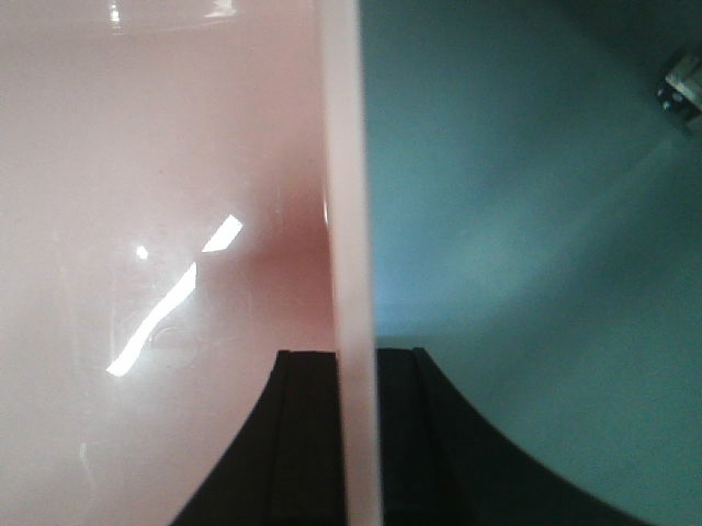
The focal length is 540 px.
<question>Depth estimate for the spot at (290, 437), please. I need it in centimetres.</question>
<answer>8.1cm.</answer>
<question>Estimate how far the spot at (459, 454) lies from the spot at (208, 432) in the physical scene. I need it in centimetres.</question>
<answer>12.5cm.</answer>
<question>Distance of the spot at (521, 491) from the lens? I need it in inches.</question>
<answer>2.6in.</answer>
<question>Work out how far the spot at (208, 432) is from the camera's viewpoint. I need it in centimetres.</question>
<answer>17.9cm.</answer>
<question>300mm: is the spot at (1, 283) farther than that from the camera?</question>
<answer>No.</answer>
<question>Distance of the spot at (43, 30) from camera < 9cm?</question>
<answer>No.</answer>
